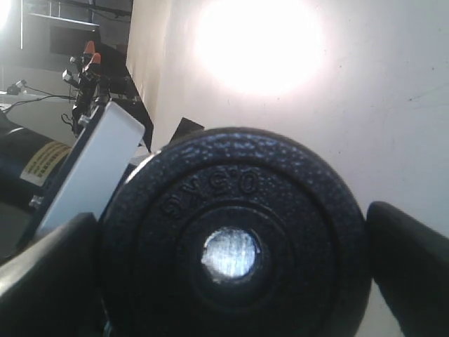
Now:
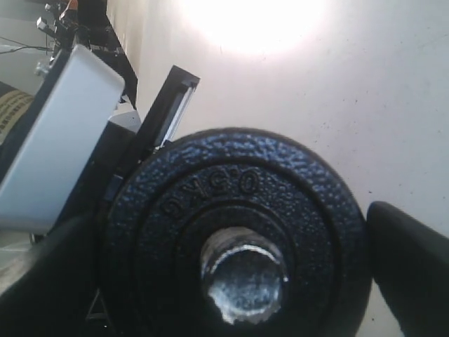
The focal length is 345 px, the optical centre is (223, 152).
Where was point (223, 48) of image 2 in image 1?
[231, 100]
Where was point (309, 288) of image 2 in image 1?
moved
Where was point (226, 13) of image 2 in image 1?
[233, 70]
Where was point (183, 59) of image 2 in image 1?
[196, 108]
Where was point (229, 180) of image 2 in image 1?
moved
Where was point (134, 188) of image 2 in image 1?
moved
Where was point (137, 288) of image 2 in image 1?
moved
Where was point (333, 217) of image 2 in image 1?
moved
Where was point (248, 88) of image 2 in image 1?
hidden
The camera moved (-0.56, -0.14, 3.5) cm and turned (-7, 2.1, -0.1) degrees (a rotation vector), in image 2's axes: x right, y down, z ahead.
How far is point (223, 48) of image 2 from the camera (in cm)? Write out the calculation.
In image 1: (231, 100)
Lens distortion: small
With the camera's turn undone = (231, 100) rotated by (7, -2.1, 0.1) degrees = (219, 56)
Parallax in y = 56 - 48 = 8 px, too small to triangulate
Estimated depth ≈ 41.2 cm
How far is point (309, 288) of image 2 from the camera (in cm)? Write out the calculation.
In image 1: it moved, so can't triangulate
Estimated depth ≈ 11.0 cm
